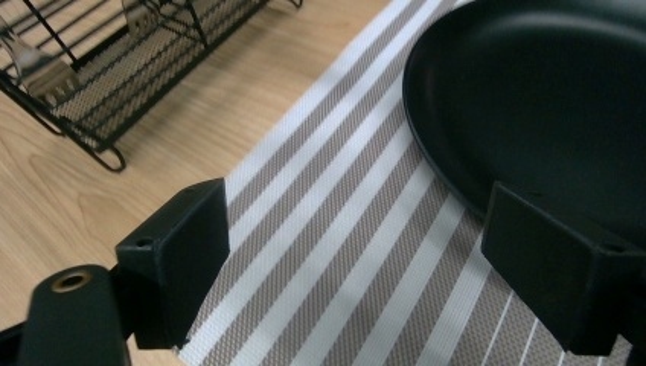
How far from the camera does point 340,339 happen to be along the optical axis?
15.0cm

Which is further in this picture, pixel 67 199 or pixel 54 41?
pixel 54 41

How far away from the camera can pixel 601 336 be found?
6.3 centimetres

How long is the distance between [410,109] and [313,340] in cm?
12.8

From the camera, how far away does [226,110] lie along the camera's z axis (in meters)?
0.232

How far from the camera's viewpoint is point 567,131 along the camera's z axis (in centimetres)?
18.9

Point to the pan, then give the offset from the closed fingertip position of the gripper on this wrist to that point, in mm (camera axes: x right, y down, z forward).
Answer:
(535, 99), offset (122, -57, 89)

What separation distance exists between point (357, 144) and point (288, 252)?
3.12 inches

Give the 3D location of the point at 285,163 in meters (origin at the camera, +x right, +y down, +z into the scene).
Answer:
(-0.023, -0.011, 0.204)

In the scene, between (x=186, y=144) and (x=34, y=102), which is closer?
(x=34, y=102)

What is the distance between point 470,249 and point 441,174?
42mm

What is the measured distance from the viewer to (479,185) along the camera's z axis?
164 millimetres

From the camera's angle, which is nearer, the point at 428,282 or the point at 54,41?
the point at 428,282

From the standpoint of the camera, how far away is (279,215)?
185 mm

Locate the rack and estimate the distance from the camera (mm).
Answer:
(115,69), 262 mm

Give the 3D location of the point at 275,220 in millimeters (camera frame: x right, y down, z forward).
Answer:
(-26, 21, 184)

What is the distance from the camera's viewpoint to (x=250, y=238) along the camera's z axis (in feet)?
0.590

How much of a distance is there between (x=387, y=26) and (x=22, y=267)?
290 millimetres

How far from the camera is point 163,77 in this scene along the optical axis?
0.255 meters
